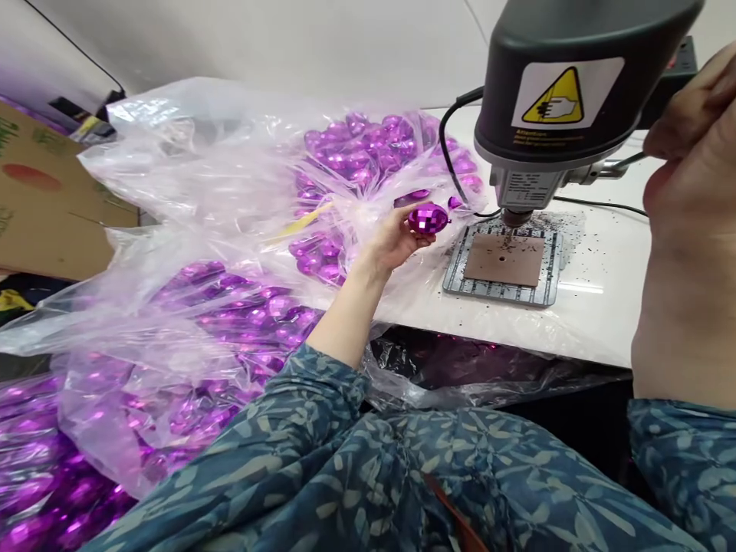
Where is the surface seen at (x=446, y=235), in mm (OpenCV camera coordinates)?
(140, -97, 419)

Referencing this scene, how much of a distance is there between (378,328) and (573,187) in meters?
0.504

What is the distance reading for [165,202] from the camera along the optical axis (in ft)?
1.272

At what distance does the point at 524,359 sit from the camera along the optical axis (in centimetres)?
46.2

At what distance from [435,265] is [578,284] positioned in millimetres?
229

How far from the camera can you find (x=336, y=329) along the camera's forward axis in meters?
0.333

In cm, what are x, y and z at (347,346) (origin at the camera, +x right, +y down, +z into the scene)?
(-2.5, 12.5, 33.5)

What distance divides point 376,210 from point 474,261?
19.6cm

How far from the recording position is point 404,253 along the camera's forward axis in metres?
0.351

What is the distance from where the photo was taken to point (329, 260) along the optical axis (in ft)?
1.593

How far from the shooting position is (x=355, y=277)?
0.336 m

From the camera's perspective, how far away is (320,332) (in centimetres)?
33.6

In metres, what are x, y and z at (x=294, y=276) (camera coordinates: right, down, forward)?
(-0.134, 0.001, 0.498)

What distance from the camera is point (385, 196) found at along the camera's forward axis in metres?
0.418

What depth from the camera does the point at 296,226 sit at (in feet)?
1.333
